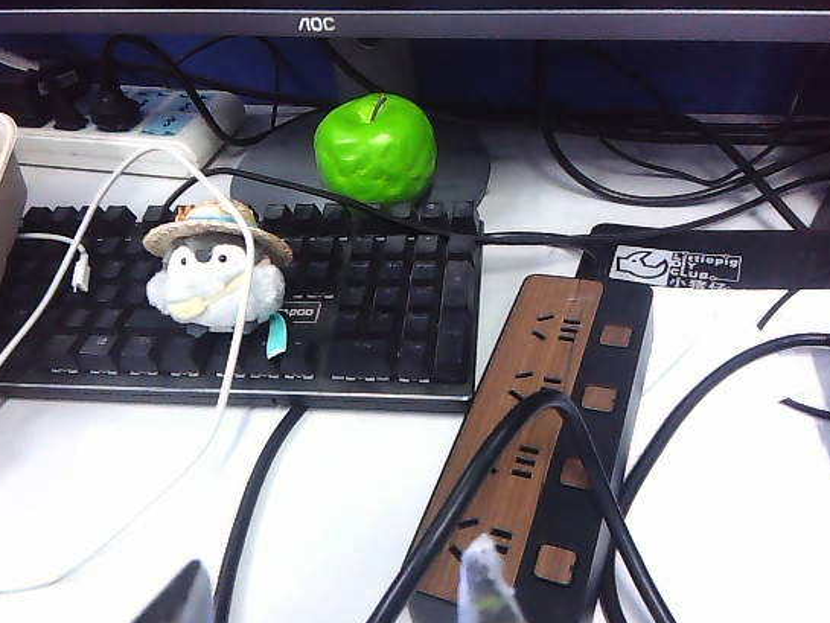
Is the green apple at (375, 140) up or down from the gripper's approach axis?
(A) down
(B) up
(A) down
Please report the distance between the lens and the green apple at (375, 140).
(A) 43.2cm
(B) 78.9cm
(A) 43.2cm
